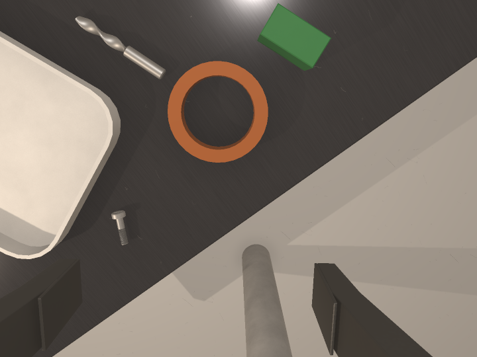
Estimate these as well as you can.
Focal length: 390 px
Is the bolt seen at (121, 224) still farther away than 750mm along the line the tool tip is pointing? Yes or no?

no

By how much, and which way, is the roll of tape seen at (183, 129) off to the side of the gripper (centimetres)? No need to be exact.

left by 4cm

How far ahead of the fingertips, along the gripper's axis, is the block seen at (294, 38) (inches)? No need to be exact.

about 11in

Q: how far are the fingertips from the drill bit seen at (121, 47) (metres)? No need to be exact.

about 0.35m

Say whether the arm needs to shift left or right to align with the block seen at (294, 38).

right

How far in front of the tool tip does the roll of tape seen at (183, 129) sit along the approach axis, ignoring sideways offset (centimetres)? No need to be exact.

about 30cm

